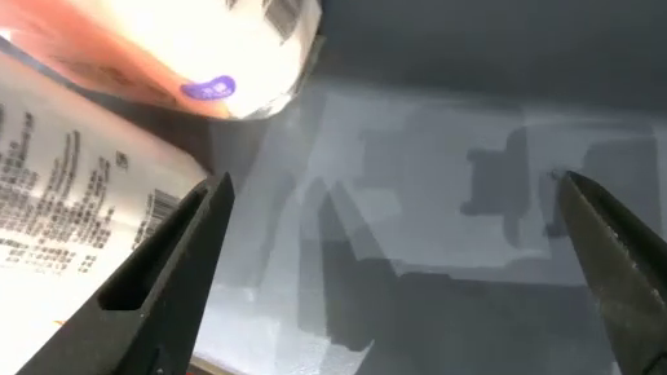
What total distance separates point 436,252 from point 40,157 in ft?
0.414

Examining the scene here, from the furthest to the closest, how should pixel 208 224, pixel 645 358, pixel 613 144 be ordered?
pixel 613 144 > pixel 208 224 > pixel 645 358

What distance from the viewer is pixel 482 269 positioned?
5.73 inches

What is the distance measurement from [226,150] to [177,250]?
0.115 m

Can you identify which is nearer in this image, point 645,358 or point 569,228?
point 645,358

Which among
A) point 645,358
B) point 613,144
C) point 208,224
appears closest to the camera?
point 645,358

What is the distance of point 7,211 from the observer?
11.4 centimetres

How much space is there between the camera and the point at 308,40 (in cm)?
19.7

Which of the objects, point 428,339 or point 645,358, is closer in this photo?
point 645,358

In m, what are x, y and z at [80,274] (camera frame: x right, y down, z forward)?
(-0.079, 0.027, 0.136)

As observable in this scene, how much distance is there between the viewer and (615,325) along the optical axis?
89 mm

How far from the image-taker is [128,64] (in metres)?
0.180

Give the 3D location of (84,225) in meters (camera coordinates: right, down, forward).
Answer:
(-0.074, 0.012, 0.131)

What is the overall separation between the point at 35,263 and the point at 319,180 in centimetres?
10.0

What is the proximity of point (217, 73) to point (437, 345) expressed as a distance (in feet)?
0.441

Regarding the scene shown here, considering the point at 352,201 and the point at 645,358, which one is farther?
the point at 352,201

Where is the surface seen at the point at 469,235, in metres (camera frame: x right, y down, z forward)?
(0.050, 0.018, 0.152)

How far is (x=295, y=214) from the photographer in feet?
0.588

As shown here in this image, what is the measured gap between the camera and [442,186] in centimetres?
16.3

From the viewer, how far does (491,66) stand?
175mm

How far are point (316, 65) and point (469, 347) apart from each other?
14.2 cm

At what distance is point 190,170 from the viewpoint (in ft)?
0.598

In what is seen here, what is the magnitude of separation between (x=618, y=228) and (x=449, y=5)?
0.138 meters
